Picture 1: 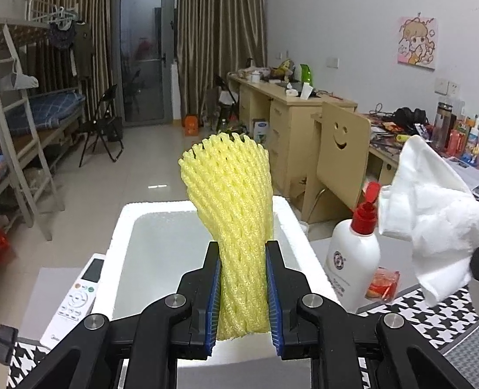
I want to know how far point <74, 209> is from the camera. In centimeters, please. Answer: About 182 centimeters
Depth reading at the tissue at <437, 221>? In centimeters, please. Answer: About 8 centimeters
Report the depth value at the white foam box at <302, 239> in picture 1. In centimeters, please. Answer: About 23 centimeters
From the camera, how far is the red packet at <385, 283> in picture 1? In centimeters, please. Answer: About 35 centimeters
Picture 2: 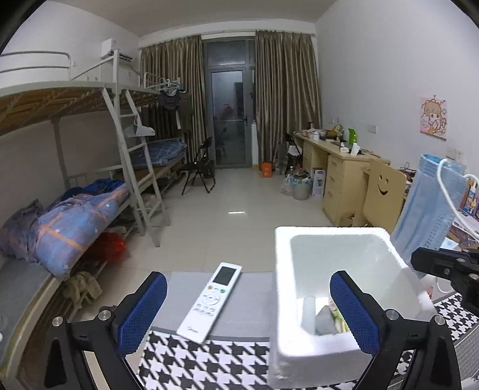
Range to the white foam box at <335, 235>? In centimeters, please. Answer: About 24 centimeters
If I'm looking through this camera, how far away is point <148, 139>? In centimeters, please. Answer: About 348 centimeters
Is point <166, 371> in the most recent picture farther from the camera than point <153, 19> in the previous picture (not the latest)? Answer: No
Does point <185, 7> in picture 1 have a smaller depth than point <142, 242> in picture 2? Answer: No
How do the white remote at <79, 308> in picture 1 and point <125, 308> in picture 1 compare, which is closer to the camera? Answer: Point <125, 308> in picture 1
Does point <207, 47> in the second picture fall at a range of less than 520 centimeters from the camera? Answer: Yes
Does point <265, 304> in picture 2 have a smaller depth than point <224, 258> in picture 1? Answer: No
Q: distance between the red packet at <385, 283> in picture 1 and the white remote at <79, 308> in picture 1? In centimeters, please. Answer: About 44 centimeters
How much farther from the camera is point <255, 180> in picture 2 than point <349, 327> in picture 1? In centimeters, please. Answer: 319 centimeters
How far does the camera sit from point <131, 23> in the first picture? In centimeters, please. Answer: About 289 centimeters
